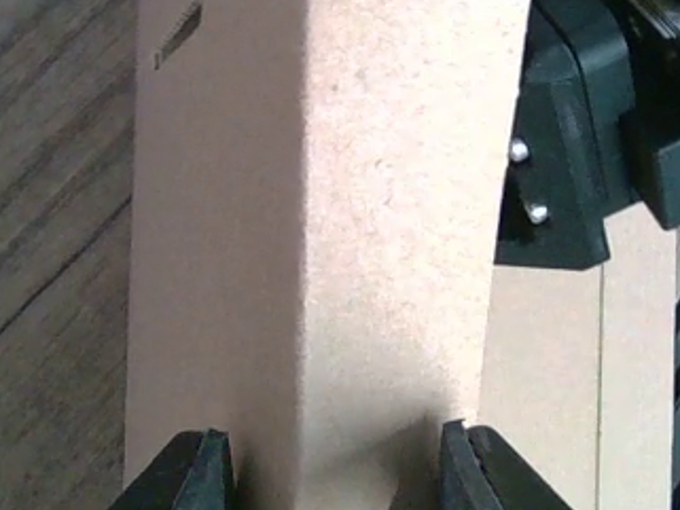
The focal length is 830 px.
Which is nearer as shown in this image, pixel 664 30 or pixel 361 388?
pixel 361 388

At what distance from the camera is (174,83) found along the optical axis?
147 millimetres

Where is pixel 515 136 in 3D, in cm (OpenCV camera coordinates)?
(3.1, -2.1, 14.8)

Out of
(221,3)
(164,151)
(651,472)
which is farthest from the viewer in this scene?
(651,472)

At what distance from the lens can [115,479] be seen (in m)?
0.206

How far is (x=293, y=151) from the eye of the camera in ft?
0.275

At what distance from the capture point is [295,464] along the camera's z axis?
0.088m

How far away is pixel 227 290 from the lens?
0.110m

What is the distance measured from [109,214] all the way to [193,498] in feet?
0.432

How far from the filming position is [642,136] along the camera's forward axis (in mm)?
142

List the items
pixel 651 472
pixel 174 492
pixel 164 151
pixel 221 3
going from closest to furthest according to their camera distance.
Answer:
pixel 174 492
pixel 221 3
pixel 164 151
pixel 651 472

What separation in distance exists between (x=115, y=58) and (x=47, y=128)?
2.4cm

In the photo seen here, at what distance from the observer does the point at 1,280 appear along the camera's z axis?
188mm

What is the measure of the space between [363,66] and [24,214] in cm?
13.1

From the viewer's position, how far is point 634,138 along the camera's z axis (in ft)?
0.474

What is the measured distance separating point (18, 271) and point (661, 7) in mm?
146

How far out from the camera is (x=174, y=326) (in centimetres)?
14.3

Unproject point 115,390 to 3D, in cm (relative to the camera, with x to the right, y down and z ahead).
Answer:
(-5.4, 3.2, 20.4)

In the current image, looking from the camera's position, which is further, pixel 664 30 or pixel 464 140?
pixel 664 30

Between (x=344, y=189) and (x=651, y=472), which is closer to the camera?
(x=344, y=189)

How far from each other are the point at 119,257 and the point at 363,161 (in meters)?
0.130

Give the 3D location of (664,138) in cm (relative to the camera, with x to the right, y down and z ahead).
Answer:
(5.5, -2.0, 14.0)

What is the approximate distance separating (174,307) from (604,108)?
3.19 inches
